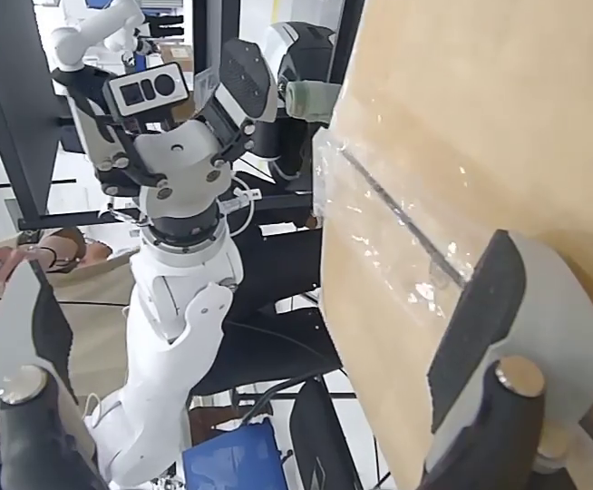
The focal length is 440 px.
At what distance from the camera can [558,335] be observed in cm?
7.7

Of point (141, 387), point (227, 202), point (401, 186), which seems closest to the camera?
point (401, 186)

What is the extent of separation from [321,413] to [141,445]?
76.5 centimetres

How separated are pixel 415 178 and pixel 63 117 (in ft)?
2.851

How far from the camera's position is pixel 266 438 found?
1.432 meters

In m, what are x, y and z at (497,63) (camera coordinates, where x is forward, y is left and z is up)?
(0.116, -0.055, 0.048)

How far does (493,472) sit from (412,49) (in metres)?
0.131

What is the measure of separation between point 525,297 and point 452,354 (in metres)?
0.017

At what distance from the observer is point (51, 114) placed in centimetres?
75.2

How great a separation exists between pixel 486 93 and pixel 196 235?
0.926ft

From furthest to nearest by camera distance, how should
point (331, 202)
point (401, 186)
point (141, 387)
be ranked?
point (141, 387), point (331, 202), point (401, 186)

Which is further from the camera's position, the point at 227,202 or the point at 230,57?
the point at 227,202

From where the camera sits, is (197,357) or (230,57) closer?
(230,57)

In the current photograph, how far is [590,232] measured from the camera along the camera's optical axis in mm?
99

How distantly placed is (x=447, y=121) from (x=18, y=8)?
0.734m

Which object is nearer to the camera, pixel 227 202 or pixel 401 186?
pixel 401 186

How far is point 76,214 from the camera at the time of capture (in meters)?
0.754

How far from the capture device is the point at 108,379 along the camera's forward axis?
0.851 metres

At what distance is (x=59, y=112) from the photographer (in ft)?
2.628

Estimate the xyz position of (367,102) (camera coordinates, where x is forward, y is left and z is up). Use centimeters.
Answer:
(17.9, -2.9, 5.7)

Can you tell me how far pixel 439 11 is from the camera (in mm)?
133

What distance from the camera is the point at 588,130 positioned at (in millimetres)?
96

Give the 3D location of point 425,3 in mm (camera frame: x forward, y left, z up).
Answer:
(139, -43, 79)
